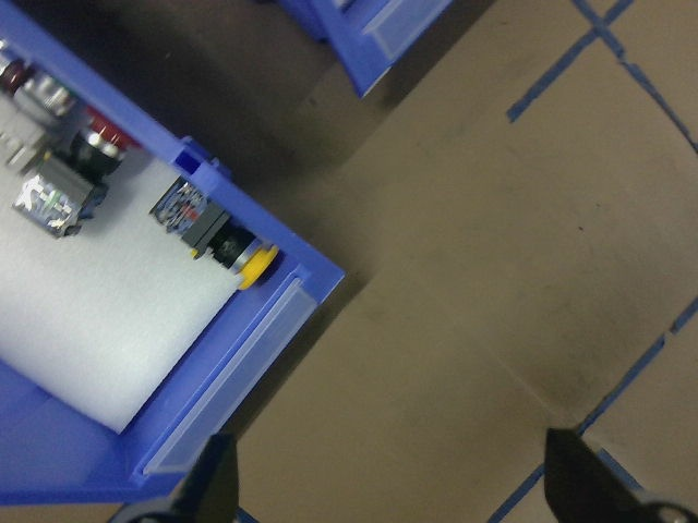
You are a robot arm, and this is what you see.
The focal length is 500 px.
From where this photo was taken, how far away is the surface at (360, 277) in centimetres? 39.3
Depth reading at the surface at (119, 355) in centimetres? 35.3
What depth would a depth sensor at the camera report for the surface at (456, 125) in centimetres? 38.2
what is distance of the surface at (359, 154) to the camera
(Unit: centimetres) 38.1
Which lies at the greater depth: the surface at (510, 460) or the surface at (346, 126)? surface at (510, 460)
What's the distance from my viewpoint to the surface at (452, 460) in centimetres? 41.9
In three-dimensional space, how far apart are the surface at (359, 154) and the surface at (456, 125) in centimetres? 7.7
